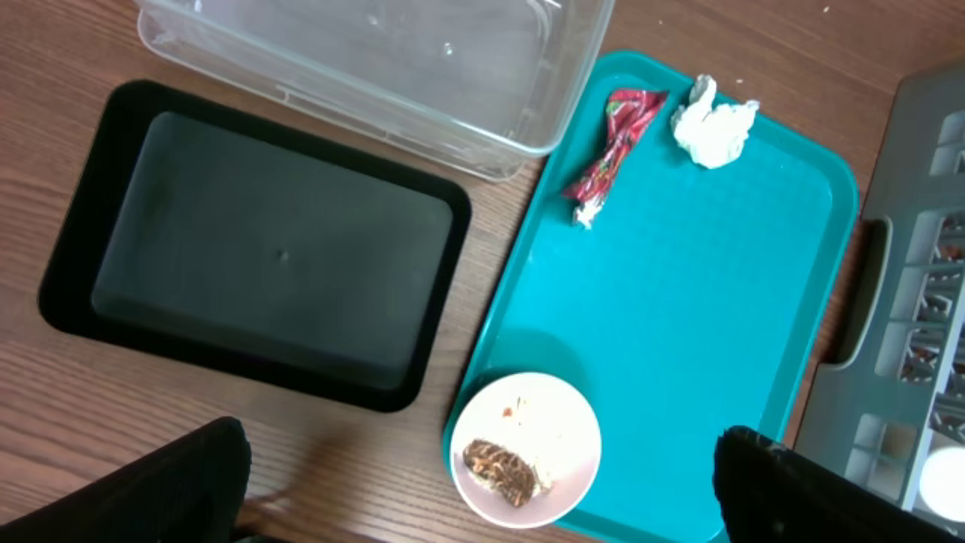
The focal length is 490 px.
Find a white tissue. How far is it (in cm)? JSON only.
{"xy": [709, 127], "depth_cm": 42.6}
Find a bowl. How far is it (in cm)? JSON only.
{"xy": [528, 414], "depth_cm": 41.0}
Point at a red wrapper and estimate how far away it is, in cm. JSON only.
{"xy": [635, 106], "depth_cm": 42.2}
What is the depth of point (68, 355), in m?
0.364
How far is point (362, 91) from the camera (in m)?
0.313
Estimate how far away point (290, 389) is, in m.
0.390
